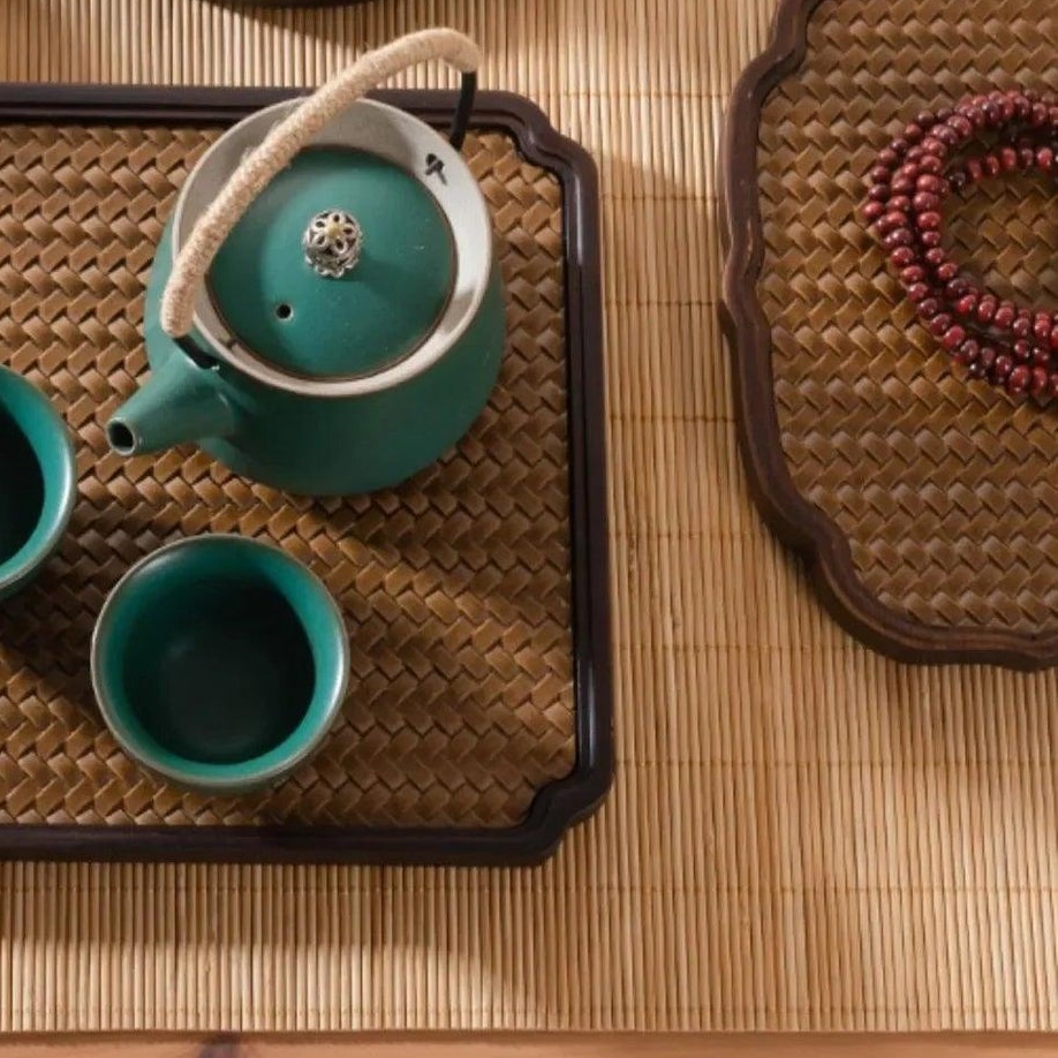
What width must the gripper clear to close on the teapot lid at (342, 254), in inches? roughly 2.9in
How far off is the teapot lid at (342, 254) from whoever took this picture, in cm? About 72.2cm from the camera.
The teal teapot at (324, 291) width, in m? Approximately 0.121m.
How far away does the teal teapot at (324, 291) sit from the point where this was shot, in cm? The depth is 72.4cm.
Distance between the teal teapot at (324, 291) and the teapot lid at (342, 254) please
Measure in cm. About 1.0cm.
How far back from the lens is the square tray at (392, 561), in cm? Somewhere near 79.5cm.
